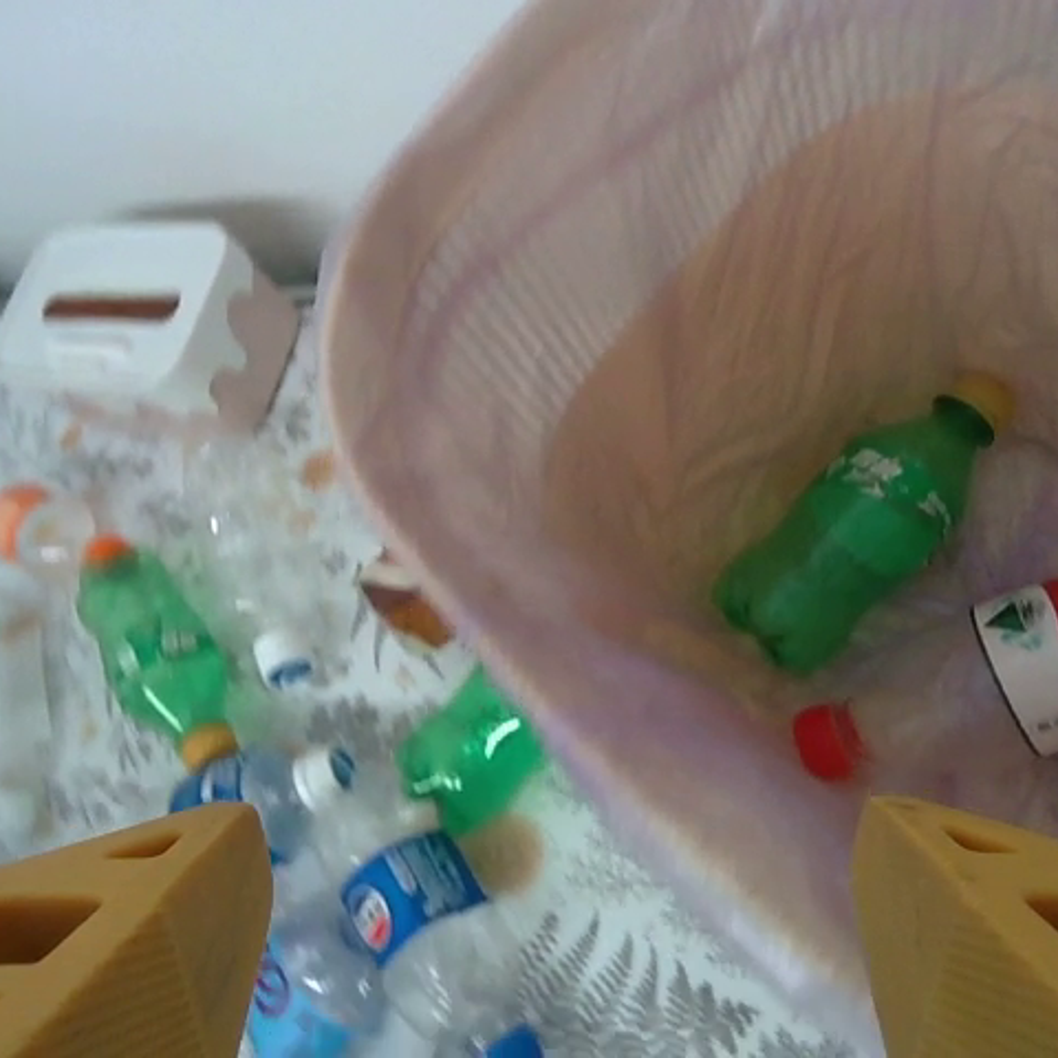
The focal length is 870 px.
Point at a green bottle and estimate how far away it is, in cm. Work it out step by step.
Pixel: (851, 541)
Edge pixels: (756, 638), (980, 407)
Span in pixels = √((980 - 756)² + (638 - 407)²) = 322 px
Real span ≈ 14.4 cm
Depth = focal length × real span / span in pixels = 870 × 14.4 / 322 = 38.9 cm
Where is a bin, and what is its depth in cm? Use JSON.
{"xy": [488, 441], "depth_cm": 23.7}
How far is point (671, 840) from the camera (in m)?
0.126
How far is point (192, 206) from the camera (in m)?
0.647
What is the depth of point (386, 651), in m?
0.508
